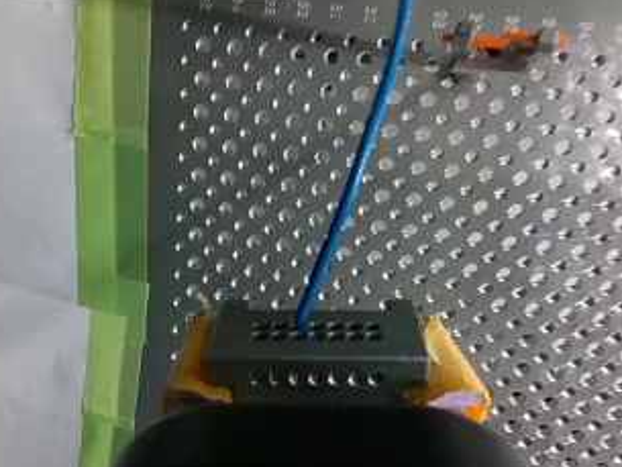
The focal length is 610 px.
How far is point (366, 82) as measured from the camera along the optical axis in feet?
1.22

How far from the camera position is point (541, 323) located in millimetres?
383

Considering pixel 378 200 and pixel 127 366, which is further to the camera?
pixel 127 366

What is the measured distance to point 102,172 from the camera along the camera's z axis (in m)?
0.41

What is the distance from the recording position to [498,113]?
14.30 inches

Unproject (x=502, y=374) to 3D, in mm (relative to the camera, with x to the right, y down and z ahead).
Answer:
(123, 90, 393)

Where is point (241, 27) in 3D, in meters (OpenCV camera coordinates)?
(-0.042, -0.125, 0.377)

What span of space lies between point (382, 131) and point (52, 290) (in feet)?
0.84

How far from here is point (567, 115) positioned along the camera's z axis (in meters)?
0.36

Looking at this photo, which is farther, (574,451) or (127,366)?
(127,366)

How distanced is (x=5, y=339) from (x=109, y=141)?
0.17m

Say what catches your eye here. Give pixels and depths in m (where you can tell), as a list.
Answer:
- grey connector [317, 343]
- perforated counter [590, 243]: 0.369 m
- orange-tipped clip [498, 39]
- blue cable [353, 194]

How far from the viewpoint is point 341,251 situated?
1.303ft

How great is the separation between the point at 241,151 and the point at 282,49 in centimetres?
6.7

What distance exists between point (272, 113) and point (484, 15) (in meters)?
0.14

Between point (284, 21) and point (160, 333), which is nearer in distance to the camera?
point (284, 21)

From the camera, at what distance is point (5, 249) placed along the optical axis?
1.432ft

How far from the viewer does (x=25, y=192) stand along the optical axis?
1.391 ft
